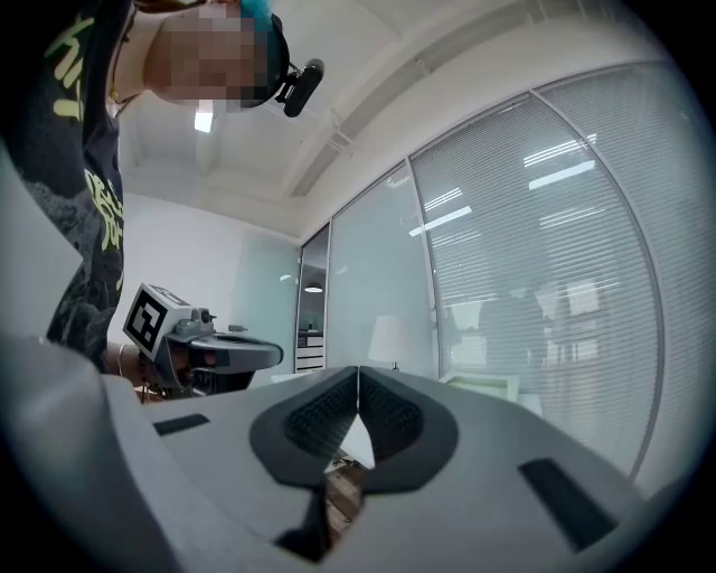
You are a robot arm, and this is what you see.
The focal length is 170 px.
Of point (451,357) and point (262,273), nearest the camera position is point (451,357).
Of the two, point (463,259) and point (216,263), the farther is point (216,263).
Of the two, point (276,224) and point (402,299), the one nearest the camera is point (402,299).
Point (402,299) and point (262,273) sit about 162 centimetres from each other.
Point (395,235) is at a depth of 99 centimetres.
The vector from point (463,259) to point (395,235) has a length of 44 centimetres.
